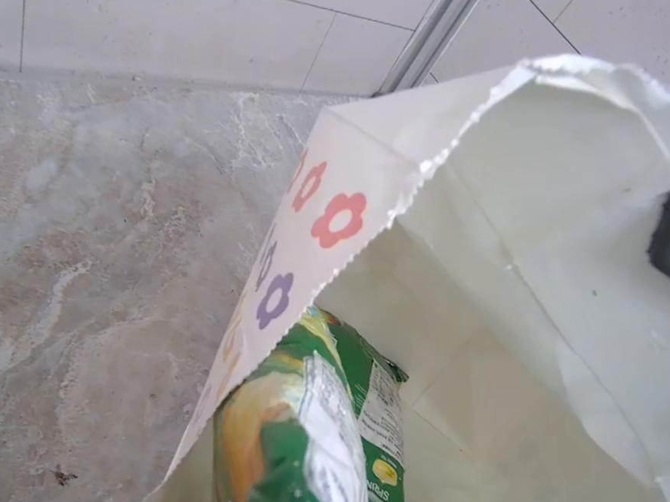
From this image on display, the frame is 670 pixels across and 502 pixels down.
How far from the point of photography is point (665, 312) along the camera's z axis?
13.1cm

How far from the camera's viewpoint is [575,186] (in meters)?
0.13

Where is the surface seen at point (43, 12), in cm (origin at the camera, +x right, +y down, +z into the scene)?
(-22.2, -16.4, 41.5)

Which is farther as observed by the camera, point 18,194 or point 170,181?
point 170,181

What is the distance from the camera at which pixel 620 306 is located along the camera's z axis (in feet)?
0.45

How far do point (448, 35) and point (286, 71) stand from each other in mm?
220

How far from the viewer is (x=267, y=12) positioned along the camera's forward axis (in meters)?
0.56

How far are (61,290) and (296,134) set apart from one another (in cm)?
30.7

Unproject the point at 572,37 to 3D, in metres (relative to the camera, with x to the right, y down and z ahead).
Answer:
(0.249, -0.202, 0.620)

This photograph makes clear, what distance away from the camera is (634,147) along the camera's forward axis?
11.8 centimetres

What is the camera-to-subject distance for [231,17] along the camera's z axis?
53.2cm

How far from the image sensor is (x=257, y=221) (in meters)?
0.43

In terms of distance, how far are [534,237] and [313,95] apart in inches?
20.19

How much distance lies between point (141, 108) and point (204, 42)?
120 mm

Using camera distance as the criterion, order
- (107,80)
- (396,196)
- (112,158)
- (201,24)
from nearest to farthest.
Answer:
(396,196) < (112,158) < (107,80) < (201,24)

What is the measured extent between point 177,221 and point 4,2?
18.8cm

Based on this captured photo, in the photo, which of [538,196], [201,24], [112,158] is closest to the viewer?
[538,196]

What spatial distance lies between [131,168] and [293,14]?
27.3 centimetres

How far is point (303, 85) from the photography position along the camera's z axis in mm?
663

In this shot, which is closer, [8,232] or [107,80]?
[8,232]

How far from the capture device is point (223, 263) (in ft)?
1.24

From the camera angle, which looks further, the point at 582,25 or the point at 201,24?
the point at 582,25

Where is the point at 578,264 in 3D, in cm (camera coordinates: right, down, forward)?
(6.1, 0.5, 13.7)
